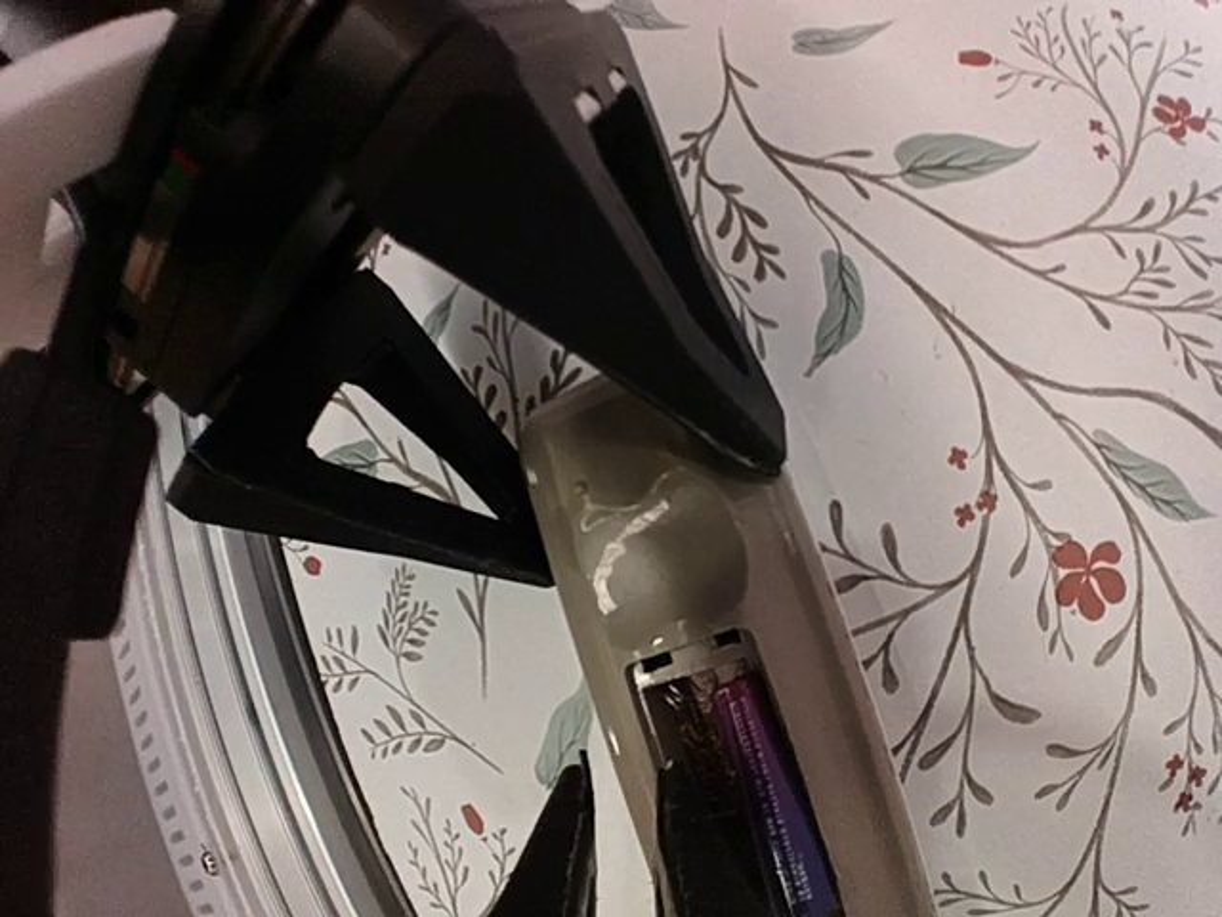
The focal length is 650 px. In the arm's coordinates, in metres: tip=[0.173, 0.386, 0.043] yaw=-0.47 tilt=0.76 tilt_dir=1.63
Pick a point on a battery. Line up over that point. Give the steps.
Battery: at (774, 812)
Going straight down, the gripper lands at: (651, 768)
Offset right in the image: about 0.022 m
Offset up in the image: about -0.006 m
Image right, in the arm's axes = (cos(yaw), sin(yaw)) = (cos(-0.47), sin(-0.47)) = (0.892, -0.453)
Image up, in the arm's axes = (-sin(yaw), cos(yaw)) = (0.453, 0.892)
Move = offset right * image right + offset up * image up = 0.022 * (0.892, -0.453) + (-0.006) * (0.453, 0.892) = (0.017, -0.015) m
Target = tip + move = (0.173, 0.386) + (0.017, -0.015) = (0.190, 0.371) m
Distance to move = sqrt(0.017^2 + (-0.015)^2) = 0.023 m
Lined up already (within 0.02 m)? 0.023 >= 0.02, so no
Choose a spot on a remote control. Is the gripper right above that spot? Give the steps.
Remote control: at (659, 554)
Going straight down, the gripper lands at: (651, 768)
Offset right in the image: about 0.002 m
Offset up in the image: about 0.037 m
Image right, in the arm's axes = (cos(yaw), sin(yaw)) = (cos(-0.47), sin(-0.47)) = (0.892, -0.453)
Image up, in the arm's axes = (-sin(yaw), cos(yaw)) = (0.453, 0.892)
Move = offset right * image right + offset up * image up = 0.002 * (0.892, -0.453) + 0.037 * (0.453, 0.892) = (0.019, 0.032) m
Target = tip + move = (0.173, 0.386) + (0.019, 0.032) = (0.192, 0.418) m
Distance to move = sqrt(0.019^2 + 0.032^2) = 0.037 m
Lined up (within 0.02 m)? 0.037 >= 0.02, so no
